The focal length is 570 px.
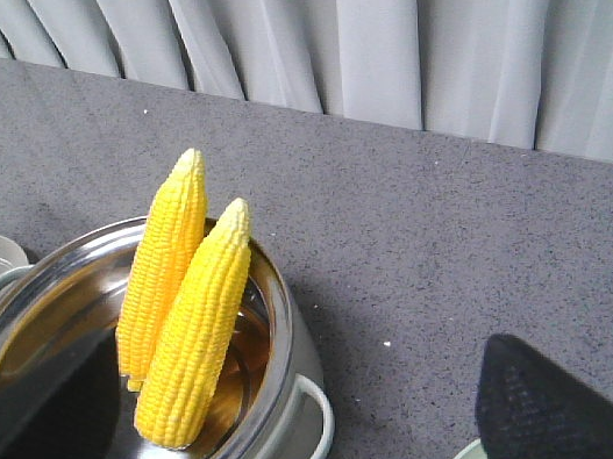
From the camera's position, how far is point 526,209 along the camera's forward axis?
594 mm

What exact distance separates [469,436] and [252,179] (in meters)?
0.377

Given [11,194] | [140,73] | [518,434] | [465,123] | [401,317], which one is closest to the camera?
[518,434]

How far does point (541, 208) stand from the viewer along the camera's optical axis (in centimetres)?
59.2

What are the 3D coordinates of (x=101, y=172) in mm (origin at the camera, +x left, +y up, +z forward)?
(263, 73, 746)

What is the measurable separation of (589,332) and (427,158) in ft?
0.865

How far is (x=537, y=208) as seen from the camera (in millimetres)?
593

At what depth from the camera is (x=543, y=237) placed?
0.568 m

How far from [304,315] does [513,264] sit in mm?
205

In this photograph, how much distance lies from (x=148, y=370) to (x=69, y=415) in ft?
1.177

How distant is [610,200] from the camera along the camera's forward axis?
585 mm

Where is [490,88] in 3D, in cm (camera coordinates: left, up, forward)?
(-19.6, 15.0, 61.9)

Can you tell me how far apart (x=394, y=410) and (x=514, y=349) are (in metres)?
0.389

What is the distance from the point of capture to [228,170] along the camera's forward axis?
2.326 ft

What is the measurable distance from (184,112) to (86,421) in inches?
29.22

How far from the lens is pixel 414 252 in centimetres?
58.0

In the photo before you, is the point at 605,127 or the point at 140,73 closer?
the point at 605,127

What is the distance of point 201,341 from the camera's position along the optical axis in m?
0.398

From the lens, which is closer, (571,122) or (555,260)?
(555,260)

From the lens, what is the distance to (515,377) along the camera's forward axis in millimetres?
105

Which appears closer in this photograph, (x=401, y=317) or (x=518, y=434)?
(x=518, y=434)

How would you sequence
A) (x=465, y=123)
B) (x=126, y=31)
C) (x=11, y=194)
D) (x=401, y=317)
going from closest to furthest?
(x=401, y=317), (x=465, y=123), (x=11, y=194), (x=126, y=31)

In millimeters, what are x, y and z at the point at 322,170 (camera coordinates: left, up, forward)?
(-19, 70, 681)
